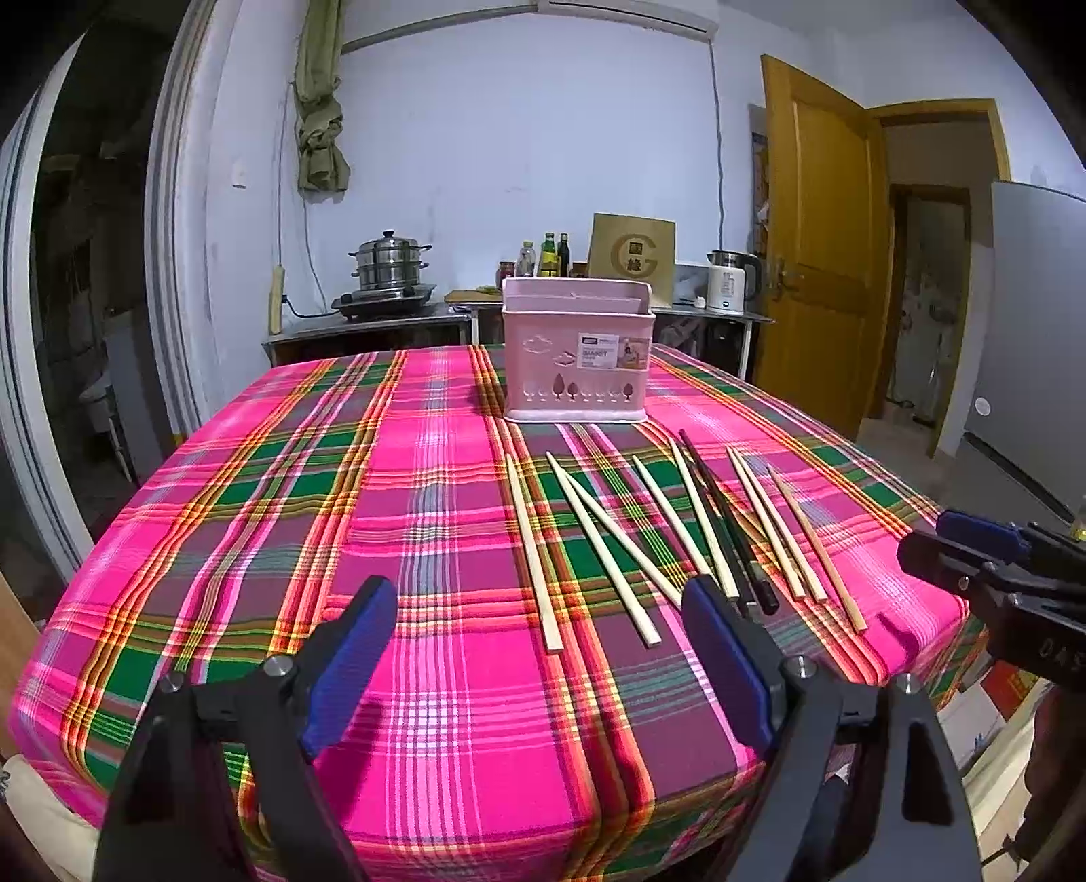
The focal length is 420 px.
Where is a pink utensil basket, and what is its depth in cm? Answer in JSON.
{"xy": [578, 338], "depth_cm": 37.3}
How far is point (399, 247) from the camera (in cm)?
125.3
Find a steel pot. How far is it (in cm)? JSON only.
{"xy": [390, 249], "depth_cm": 123.9}
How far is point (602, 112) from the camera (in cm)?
128.5
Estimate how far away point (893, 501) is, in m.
0.271
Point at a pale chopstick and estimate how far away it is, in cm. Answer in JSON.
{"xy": [643, 623], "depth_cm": 18.4}
